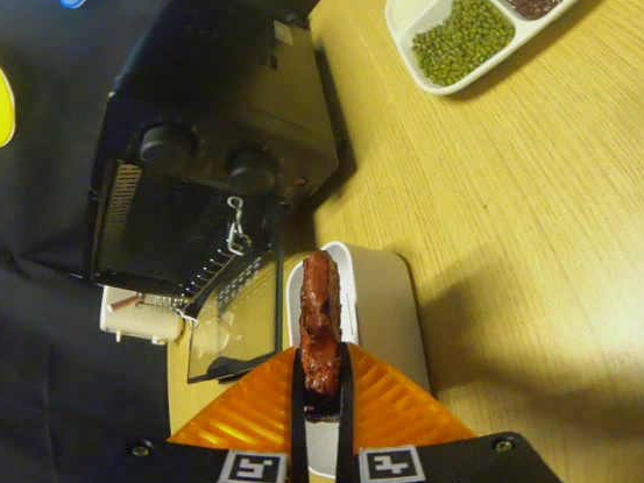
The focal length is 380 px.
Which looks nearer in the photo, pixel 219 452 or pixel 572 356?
pixel 219 452

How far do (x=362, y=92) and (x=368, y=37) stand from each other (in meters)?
0.068

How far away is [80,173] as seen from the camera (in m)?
0.638

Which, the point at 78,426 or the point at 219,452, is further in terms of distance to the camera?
the point at 78,426

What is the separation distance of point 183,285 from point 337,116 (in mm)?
304

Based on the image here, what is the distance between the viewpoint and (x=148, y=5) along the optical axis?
0.365 m

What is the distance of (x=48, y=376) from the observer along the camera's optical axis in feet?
3.309

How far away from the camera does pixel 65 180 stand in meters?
0.651

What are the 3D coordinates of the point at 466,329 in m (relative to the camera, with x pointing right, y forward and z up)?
(0.070, 0.170, -0.051)

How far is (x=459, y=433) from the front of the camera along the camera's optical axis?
0.270 ft

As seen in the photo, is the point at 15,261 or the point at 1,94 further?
the point at 15,261

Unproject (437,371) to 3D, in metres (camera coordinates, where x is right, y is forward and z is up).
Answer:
(0.059, 0.178, -0.079)

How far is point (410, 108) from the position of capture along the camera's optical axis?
0.766 feet

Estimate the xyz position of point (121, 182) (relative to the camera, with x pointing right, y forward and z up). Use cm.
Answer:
(-16.6, 27.4, 5.1)

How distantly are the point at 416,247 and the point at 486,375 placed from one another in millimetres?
93

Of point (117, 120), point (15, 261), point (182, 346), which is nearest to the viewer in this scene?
point (117, 120)

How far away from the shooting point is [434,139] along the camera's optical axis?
0.688 ft

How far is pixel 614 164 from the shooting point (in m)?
0.114

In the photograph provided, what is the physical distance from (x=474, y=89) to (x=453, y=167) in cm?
5.4

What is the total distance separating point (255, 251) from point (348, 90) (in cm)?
18.2

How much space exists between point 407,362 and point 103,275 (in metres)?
0.393

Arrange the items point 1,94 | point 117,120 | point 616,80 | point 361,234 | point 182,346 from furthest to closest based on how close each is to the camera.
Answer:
point 182,346 > point 1,94 > point 361,234 > point 117,120 > point 616,80

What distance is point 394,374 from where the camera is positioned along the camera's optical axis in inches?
4.61
